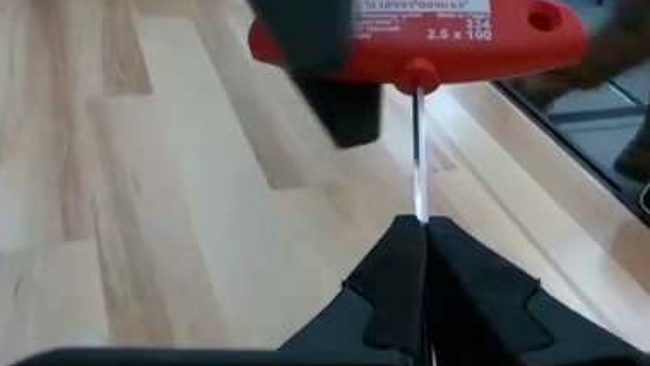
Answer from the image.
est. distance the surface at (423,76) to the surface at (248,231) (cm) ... 18.6
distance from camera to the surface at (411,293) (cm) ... 7.2
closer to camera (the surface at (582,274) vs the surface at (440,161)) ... surface at (582,274)
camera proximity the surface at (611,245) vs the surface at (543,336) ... surface at (543,336)
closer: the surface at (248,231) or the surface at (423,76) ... surface at (423,76)
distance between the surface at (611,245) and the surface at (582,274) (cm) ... 3.9
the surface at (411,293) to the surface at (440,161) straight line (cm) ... 30.1
